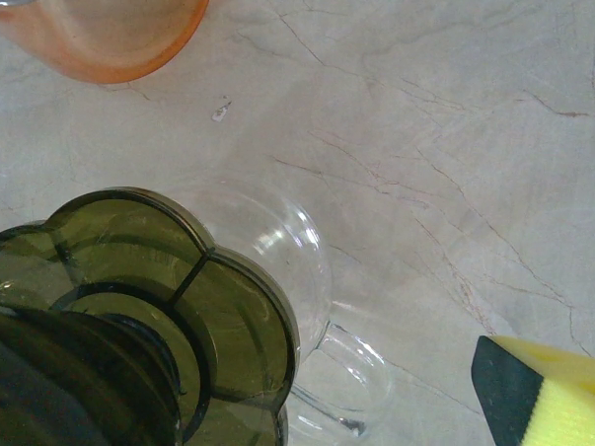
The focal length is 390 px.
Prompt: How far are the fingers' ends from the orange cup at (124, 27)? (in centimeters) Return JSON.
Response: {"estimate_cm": 17.6}

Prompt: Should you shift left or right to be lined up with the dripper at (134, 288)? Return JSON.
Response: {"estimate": "left"}

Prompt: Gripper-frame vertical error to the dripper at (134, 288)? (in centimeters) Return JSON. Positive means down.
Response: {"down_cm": -1.2}

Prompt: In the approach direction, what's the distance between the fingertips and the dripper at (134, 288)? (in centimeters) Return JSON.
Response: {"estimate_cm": 1.1}

